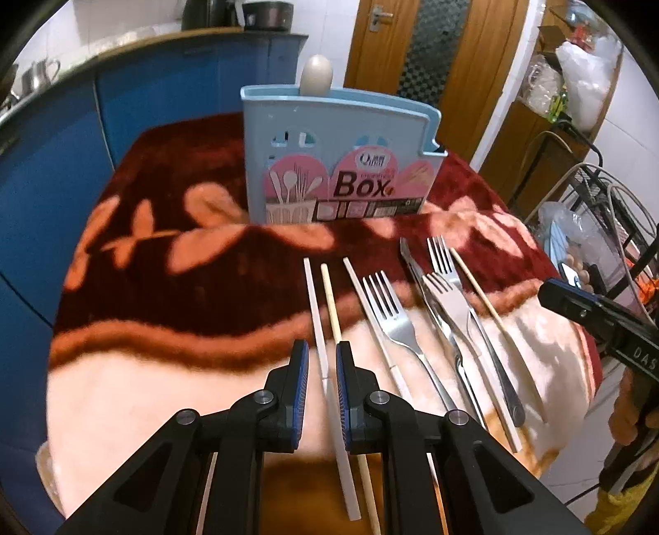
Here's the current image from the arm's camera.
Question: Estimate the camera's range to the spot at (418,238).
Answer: 0.232 m

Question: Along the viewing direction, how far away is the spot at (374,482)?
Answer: 0.103 m

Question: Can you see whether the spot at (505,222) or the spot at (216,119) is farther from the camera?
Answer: The spot at (216,119)

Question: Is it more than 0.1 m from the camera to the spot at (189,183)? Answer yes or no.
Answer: Yes

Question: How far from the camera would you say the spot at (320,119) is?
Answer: 0.156 m

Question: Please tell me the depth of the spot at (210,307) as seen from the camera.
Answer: 0.156 m

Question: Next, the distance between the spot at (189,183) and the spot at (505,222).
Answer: 0.402 m

